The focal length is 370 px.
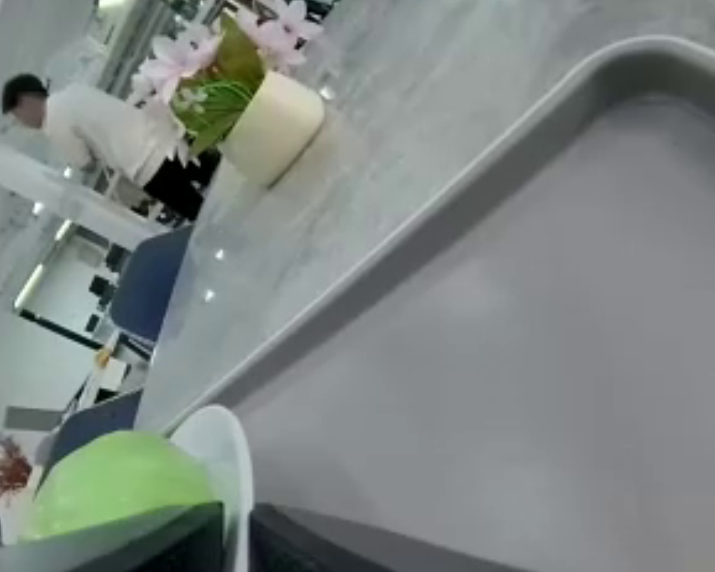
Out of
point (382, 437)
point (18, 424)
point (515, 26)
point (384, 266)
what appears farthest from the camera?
point (18, 424)

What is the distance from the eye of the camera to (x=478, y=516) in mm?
107

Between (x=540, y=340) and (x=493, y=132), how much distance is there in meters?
0.129

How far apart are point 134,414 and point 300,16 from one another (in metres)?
0.636

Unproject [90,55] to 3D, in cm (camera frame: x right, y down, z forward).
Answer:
(-176.2, -173.9, 204.9)

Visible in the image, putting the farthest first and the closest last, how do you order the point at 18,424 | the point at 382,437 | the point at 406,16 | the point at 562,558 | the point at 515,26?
the point at 18,424
the point at 406,16
the point at 515,26
the point at 382,437
the point at 562,558

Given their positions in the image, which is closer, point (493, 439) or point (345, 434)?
point (493, 439)

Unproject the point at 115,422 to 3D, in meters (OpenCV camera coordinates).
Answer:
(-0.399, 0.229, 0.515)

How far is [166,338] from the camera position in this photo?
535mm

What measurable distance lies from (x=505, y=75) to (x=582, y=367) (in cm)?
18.3

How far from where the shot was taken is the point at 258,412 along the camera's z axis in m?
0.221

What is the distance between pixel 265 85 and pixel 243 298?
232 millimetres

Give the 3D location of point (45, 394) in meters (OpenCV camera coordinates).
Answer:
(-4.466, 1.556, 4.079)

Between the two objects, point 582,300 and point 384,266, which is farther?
point 384,266

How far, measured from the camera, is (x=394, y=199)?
0.246 metres

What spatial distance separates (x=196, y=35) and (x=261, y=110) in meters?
0.102

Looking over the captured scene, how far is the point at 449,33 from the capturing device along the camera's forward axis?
0.298m

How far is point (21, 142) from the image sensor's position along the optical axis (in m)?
3.162

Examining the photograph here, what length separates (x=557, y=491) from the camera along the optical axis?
0.097m

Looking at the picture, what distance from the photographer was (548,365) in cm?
11.8

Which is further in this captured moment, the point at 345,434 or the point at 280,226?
the point at 280,226

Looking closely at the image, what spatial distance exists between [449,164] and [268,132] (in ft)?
0.821

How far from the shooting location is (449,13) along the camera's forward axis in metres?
0.315
